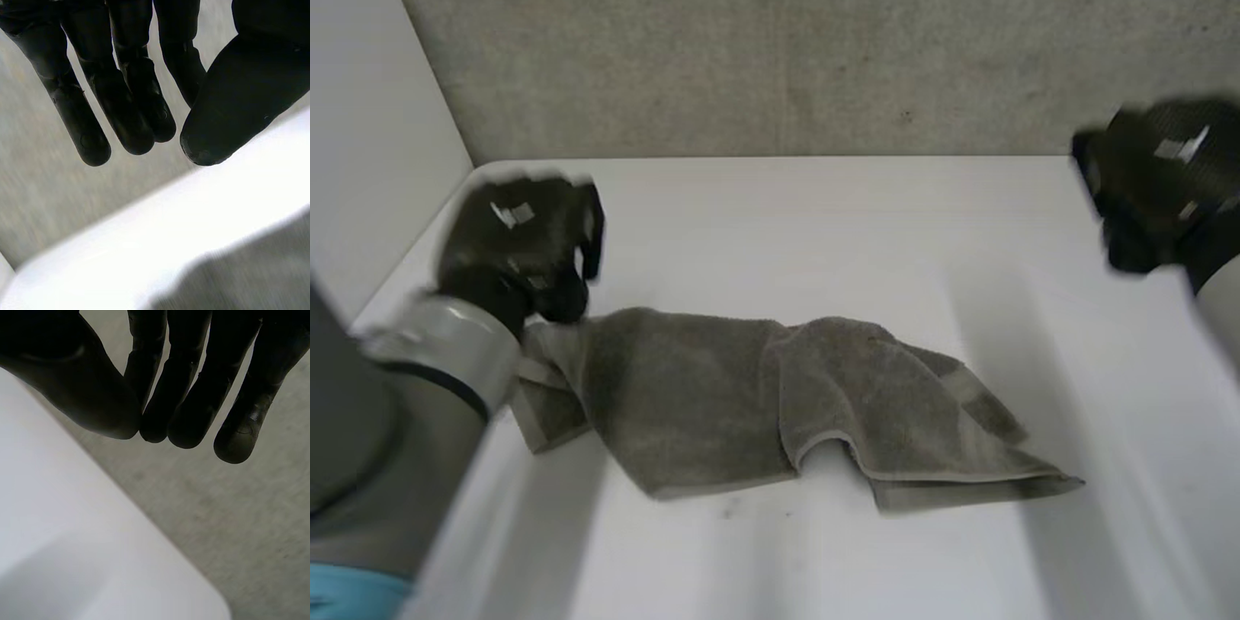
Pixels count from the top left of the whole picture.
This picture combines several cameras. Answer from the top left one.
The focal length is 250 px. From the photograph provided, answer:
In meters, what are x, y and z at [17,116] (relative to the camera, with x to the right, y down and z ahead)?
(-0.341, -0.096, 0.647)

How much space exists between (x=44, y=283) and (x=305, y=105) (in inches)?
35.49

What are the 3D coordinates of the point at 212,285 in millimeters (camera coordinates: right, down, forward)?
(82, 185, 350)

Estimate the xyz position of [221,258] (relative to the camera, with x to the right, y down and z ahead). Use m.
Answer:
(0.105, 0.162, 0.389)

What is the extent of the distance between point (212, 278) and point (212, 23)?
26.00 inches

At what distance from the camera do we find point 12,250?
0.695 meters

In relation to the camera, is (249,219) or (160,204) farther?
(160,204)

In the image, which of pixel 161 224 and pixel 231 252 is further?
pixel 161 224

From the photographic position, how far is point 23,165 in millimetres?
667

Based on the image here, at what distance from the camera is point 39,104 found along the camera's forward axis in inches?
25.67

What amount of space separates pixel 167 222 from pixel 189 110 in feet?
1.111

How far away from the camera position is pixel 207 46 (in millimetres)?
719

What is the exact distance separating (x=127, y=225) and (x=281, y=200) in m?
0.360

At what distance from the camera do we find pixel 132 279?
439mm

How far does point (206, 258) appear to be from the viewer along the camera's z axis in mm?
405

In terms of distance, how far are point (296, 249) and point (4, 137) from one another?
671mm

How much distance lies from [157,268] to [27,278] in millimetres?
377

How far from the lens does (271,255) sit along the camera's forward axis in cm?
35.1

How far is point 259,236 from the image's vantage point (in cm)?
39.3

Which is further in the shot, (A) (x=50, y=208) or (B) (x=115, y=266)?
(A) (x=50, y=208)

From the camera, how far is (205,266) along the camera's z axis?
0.387 meters
